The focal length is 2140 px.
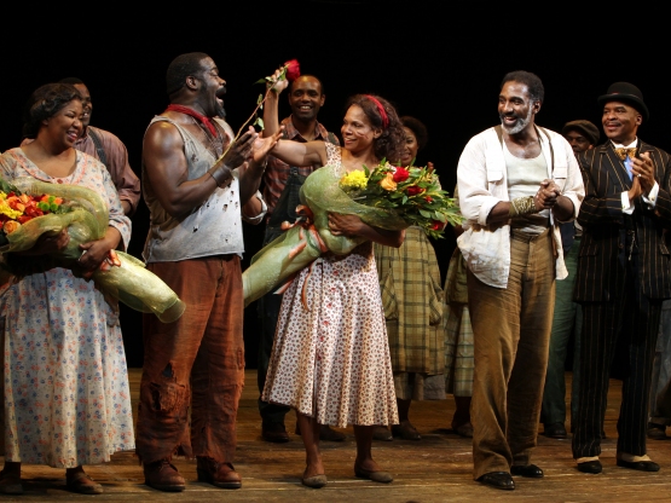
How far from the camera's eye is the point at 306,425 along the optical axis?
9.59 metres

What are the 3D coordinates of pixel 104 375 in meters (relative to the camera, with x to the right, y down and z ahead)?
(-0.94, 0.50, 8.69)

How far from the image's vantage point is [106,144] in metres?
10.8

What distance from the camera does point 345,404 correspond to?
9.54 m

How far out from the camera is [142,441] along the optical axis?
8.84 metres

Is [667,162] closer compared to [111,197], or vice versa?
[111,197]

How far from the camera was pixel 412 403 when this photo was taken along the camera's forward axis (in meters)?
15.2

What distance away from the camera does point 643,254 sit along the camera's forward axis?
35.6ft

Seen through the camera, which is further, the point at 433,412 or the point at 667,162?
the point at 433,412

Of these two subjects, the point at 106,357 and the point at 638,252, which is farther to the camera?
the point at 638,252

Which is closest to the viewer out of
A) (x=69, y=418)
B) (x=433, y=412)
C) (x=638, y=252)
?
(x=69, y=418)

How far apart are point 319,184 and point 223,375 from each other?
42.5 inches

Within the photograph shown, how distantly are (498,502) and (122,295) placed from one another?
6.06 feet

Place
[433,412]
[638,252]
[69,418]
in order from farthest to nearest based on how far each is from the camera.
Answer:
[433,412], [638,252], [69,418]

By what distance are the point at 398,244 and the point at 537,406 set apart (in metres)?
1.04

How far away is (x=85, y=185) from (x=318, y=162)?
5.23ft

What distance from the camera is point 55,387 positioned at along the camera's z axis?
8.49 metres

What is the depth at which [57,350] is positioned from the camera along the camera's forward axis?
8.48 m

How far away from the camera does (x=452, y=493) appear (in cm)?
935

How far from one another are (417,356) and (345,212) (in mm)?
2768

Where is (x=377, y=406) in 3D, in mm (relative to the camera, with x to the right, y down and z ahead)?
(192, 704, 9700)

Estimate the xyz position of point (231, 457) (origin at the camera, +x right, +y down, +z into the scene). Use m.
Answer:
(-0.45, 0.89, 9.22)

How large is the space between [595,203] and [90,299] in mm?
3142
